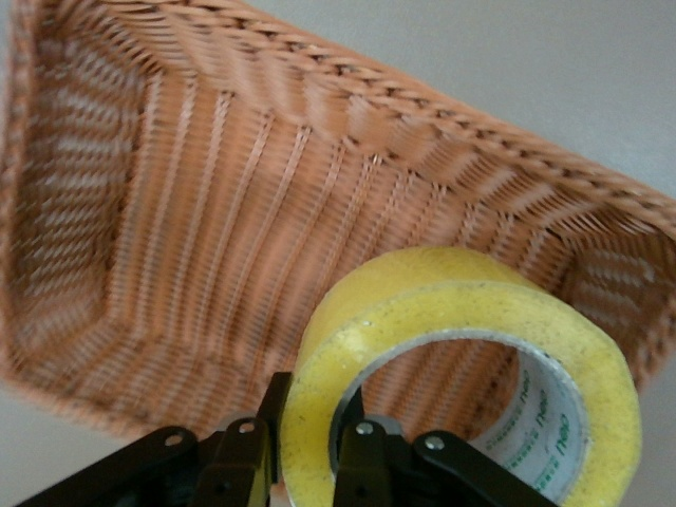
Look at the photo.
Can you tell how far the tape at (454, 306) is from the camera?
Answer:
12 centimeters
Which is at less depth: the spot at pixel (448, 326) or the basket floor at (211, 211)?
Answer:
the spot at pixel (448, 326)
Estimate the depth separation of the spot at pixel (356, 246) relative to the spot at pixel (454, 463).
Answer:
16 centimeters
